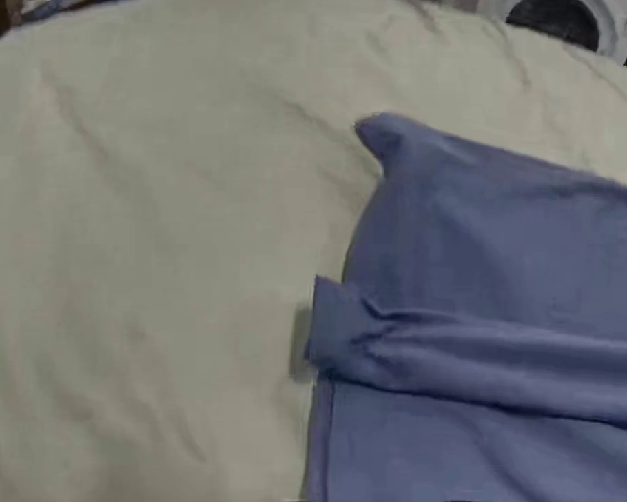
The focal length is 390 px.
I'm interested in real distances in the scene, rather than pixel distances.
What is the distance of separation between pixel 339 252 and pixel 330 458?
10.1 cm

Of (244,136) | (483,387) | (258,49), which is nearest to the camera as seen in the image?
(483,387)

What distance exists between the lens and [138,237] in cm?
20.2

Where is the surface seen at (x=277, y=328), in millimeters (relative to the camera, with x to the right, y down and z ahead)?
(-16, 33, 170)

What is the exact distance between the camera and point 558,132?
322 mm

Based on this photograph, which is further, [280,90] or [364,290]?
[280,90]

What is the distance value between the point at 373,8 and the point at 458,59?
0.233 metres

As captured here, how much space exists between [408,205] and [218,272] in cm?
11.0

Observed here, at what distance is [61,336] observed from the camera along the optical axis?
162 millimetres

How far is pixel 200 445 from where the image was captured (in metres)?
0.135

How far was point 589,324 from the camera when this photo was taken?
17.9cm

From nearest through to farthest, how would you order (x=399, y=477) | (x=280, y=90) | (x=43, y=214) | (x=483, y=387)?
(x=399, y=477), (x=483, y=387), (x=43, y=214), (x=280, y=90)

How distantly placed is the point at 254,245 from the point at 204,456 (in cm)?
10.5

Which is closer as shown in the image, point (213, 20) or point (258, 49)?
point (258, 49)

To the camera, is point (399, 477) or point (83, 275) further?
point (83, 275)

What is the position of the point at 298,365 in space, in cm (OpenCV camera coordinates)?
(-0.7, 4.7, 15.9)

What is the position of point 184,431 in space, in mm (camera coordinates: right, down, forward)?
(-53, 68, 139)

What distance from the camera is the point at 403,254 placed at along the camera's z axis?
0.648ft

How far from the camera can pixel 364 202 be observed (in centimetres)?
22.7

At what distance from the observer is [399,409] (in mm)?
149

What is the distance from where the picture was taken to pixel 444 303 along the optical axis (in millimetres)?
180

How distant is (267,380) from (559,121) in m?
0.380

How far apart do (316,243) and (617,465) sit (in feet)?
0.613
